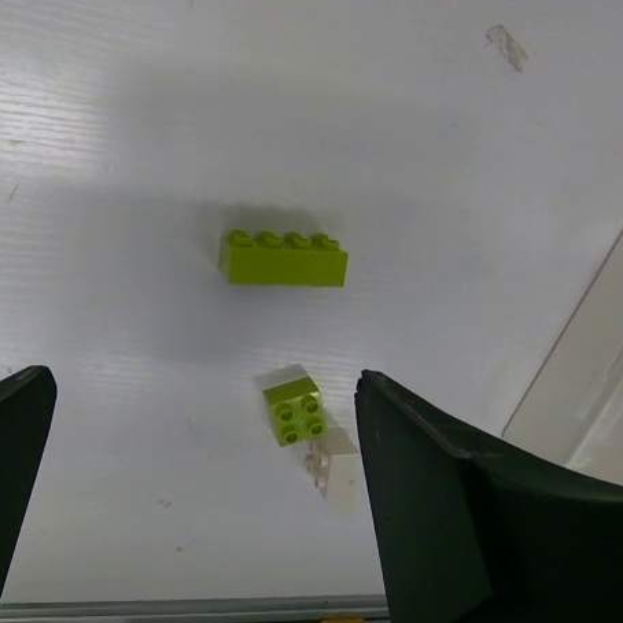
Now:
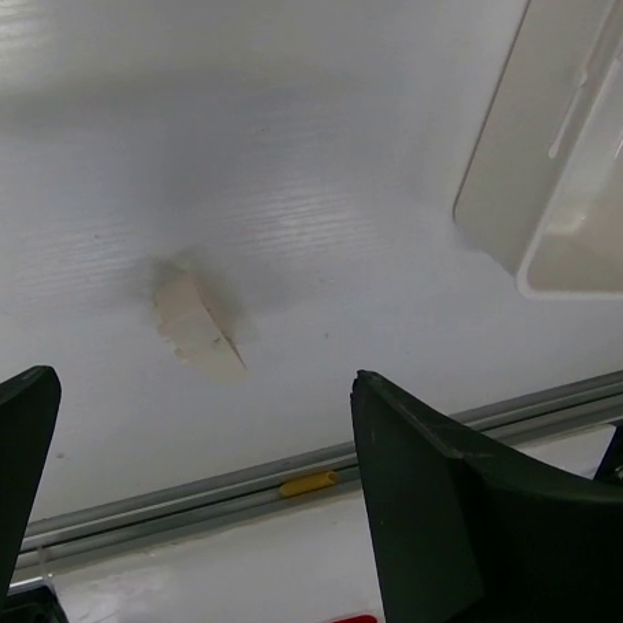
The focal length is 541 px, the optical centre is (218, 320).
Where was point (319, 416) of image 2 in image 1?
[369, 566]
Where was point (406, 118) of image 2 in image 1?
[485, 368]
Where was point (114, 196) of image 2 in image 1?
[292, 372]
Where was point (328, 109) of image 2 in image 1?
[439, 351]
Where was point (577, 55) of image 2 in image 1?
[601, 363]
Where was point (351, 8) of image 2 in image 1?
[468, 298]
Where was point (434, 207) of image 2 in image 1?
[489, 429]
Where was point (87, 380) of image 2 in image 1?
[220, 493]
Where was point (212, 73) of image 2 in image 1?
[377, 314]
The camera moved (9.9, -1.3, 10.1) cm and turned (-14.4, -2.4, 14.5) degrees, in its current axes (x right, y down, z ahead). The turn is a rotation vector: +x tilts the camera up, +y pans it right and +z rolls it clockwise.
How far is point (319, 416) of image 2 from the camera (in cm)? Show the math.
Same point in image 1: (369, 566)
Lens distortion: small
Without the rotation = (369, 566) rotated by (14.4, 2.4, -14.5) degrees = (420, 375)
Disparity in x = 420 - 319 = 101 px
Pixels from centre = 420 - 218 = 202 px
Depth = (focal length · move right - pixels from centre · move ahead) / disparity = (541 · 9.9 - 202 · 10.1) / 101 = (5355.9 - 2040.2) / 101 = 3315.7 / 101 = 32.8 cm
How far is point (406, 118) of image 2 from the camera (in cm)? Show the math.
Same point in image 1: (485, 368)
Lens distortion: small
Without the rotation = (485, 368) rotated by (14.4, 2.4, -14.5) degrees = (507, 157)
Disparity in x = 507 - 406 = 101 px
Pixels from centre = 507 - 218 = 289 px
Depth = (focal length · move right - pixels from centre · move ahead) / disparity = (541 · 9.9 - 289 · 10.1) / 101 = (5355.9 - 2918.9) / 101 = 2437 / 101 = 24.1 cm
